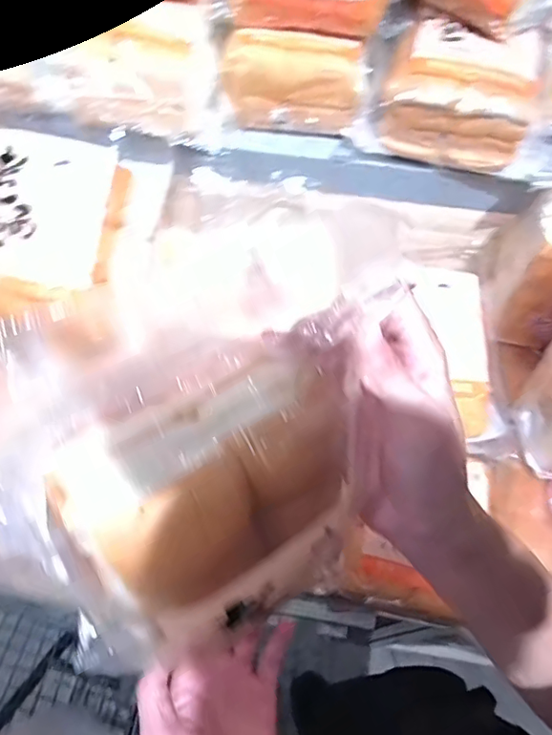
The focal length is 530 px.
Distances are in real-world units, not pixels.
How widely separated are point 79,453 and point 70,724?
2.882ft

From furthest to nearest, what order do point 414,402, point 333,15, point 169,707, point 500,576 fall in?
point 333,15
point 169,707
point 500,576
point 414,402

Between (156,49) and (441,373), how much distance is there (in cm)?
46.3

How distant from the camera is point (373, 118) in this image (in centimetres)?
54.9

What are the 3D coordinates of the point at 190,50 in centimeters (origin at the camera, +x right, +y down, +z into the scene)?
(-8.8, -32.6, 54.9)

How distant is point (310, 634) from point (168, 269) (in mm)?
1074

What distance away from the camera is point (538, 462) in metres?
0.537

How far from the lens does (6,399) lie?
1.942ft

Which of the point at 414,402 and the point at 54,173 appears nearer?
the point at 414,402

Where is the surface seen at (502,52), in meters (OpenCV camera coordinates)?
(0.212, -0.294, 0.500)

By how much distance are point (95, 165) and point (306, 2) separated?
0.826ft

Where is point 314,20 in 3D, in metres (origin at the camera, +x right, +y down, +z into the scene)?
(0.037, -0.333, 0.512)

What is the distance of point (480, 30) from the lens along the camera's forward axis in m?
0.503

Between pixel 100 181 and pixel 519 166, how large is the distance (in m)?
0.406

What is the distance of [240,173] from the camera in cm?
60.2

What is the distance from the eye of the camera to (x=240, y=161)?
59.1cm

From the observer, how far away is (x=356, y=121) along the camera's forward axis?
0.553 meters

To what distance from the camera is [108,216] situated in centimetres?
46.6

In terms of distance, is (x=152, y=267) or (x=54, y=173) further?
(x=152, y=267)

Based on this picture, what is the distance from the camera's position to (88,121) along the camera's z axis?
55.8 centimetres

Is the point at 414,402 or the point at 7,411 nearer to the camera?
the point at 414,402

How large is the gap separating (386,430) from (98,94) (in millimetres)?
473

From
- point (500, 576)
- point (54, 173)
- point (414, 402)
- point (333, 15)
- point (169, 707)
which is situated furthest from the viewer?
point (333, 15)
